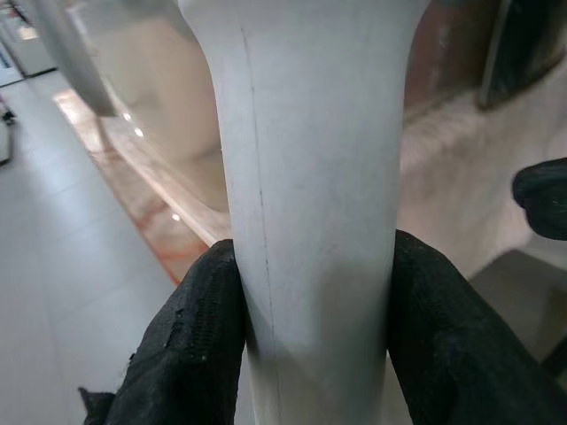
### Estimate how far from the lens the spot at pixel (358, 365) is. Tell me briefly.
8 cm, roughly.

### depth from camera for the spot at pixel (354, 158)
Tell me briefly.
Maybe 6 cm.

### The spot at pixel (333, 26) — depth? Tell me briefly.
The depth is 6 cm.

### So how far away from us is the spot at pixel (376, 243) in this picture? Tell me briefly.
It's about 7 cm away.

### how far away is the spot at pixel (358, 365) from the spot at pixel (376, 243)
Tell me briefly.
Approximately 3 cm.

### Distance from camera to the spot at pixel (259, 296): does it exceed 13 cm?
no

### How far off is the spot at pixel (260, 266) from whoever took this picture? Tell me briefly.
Its depth is about 7 cm.

